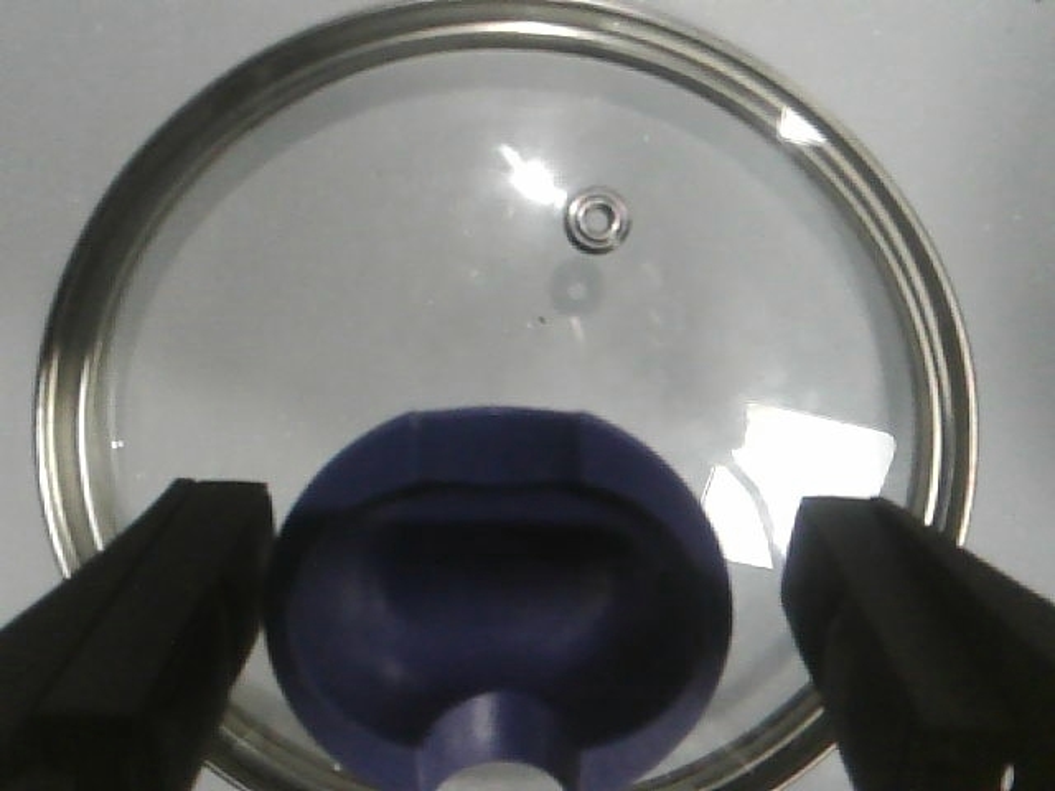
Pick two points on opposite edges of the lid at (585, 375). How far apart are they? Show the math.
Physical span ~ 17.2 cm
Endpoints: (106, 199), (964, 515)
Span in pixels = sqrt((964 - 106)**2 + (515 - 199)**2) = 914 px
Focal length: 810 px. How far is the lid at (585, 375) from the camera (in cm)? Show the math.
Distance = focal length * physical span / span in pixels = 810 * 17.2 / 914 = 15.2 cm
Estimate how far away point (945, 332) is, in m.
0.152
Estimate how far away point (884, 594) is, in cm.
8.7
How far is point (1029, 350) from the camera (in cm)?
15.9
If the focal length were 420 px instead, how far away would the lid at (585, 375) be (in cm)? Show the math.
Distance = focal length * physical span / span in pixels = 420 * 17.2 / 914 = 7.9 cm
